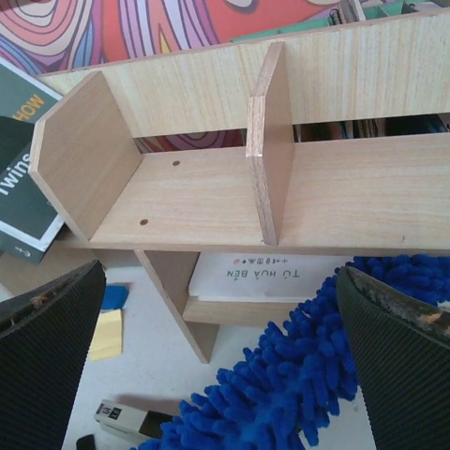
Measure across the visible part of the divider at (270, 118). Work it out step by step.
True size: about 16.4 cm
Endpoints: (270, 45), (270, 245)
Size in the image = 245 - 45 = 200 px
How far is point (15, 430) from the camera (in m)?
0.087
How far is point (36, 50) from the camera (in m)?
0.647
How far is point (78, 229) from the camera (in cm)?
35.0
